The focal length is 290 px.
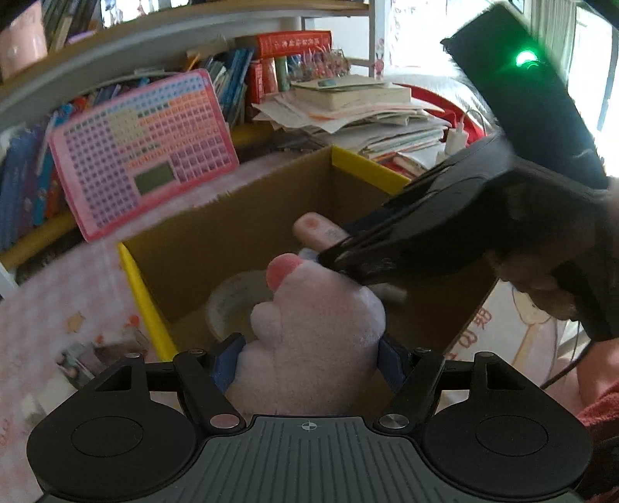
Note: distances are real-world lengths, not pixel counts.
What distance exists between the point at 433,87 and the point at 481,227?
48.60 inches

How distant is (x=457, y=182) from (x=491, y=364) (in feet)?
0.259

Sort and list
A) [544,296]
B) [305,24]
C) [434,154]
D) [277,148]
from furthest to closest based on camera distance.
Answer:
[305,24], [277,148], [434,154], [544,296]

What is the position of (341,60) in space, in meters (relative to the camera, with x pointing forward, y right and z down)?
(0.592, 0.077, -0.521)

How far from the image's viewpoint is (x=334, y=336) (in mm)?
122

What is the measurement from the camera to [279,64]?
59.1cm

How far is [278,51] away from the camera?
535 millimetres

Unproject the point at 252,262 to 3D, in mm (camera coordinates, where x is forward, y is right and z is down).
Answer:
(313, -64, -5)

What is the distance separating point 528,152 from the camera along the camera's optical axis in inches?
3.02

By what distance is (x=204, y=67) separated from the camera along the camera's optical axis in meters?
0.445

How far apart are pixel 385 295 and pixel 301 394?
18.8 centimetres

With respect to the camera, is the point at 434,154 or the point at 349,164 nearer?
the point at 349,164

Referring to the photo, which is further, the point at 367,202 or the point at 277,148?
the point at 277,148

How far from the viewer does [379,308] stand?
136mm

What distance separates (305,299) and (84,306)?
1.143ft

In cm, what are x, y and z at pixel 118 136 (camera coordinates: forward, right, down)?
(37.1, -32.5, -22.1)

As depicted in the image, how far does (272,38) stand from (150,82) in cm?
29.8

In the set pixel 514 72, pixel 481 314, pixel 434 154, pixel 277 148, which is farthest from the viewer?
pixel 277 148

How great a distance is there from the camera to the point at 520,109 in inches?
2.70

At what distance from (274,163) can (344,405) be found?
494 mm

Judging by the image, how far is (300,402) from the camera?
0.112 m

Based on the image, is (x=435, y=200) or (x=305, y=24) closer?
(x=435, y=200)

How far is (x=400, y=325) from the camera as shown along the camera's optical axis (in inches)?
10.92
